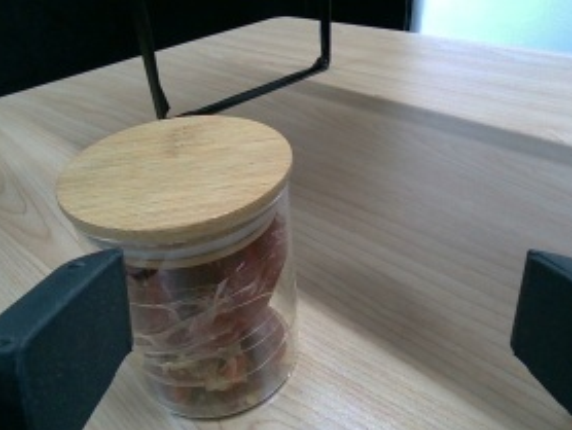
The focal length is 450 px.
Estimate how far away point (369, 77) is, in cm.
43.2
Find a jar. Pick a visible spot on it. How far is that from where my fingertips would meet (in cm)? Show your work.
Where the fingertips would meet: pixel (316, 278), depth: about 11.2 cm
Jar: pixel (173, 188), depth: about 11.8 cm
Forward = object depth - fingertip depth = 11.8 - 11.2 = 0.6 cm
Right of the fingertips: about -3.7 cm
Down from the fingertips: about -2.3 cm
Distance = sqrt(forward^2 + right^2 + down^2) = sqrt(0.6^2 + (-3.7)^2 + (-2.3)^2) = 4.4 cm
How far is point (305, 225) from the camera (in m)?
0.246
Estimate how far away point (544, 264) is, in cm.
8.8
